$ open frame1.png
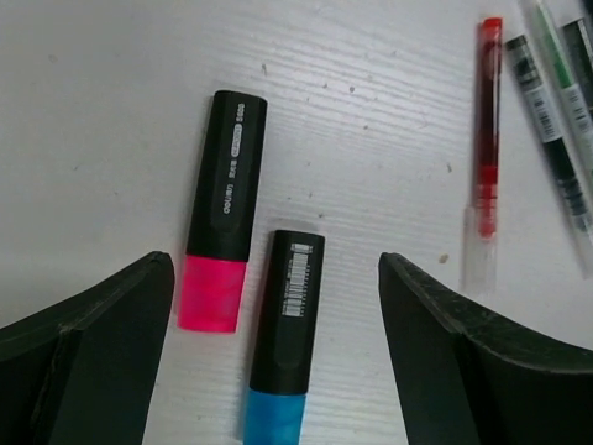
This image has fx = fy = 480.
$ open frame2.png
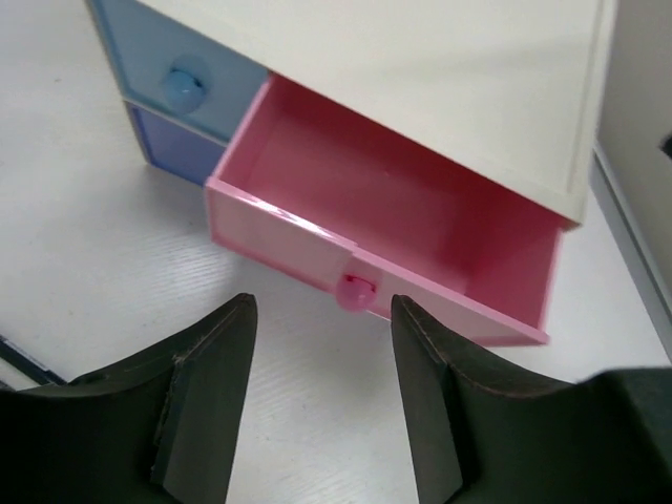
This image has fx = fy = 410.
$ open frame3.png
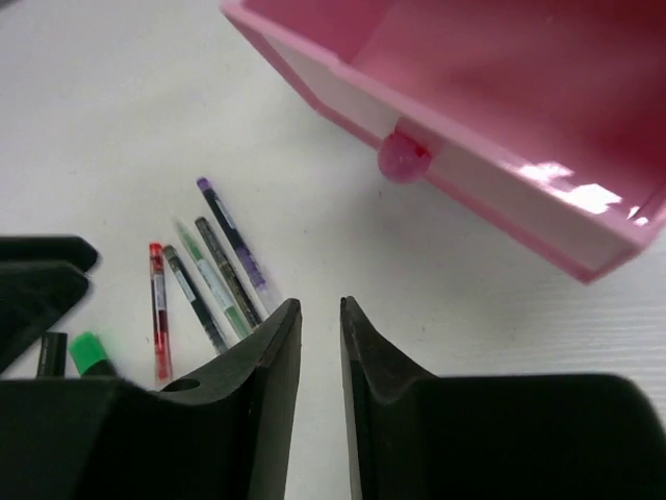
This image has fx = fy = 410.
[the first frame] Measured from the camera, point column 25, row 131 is 19.7 cm away.
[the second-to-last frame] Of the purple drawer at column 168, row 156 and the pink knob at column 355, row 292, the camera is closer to the pink knob.
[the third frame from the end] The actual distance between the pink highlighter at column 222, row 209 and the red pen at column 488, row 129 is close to 14.4 cm.
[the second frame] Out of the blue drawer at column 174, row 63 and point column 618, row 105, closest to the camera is the blue drawer at column 174, row 63.
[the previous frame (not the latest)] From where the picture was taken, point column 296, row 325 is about 29.8 cm away.
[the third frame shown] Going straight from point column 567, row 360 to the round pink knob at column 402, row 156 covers 15.2 cm.
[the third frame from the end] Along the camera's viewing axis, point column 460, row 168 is 25.0 cm out.
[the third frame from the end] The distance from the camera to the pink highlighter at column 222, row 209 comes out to 20.7 cm.
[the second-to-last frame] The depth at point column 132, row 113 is 23.0 cm.
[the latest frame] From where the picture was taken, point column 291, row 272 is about 29.2 cm away.
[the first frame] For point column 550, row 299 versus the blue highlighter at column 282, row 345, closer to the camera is the blue highlighter at column 282, row 345.
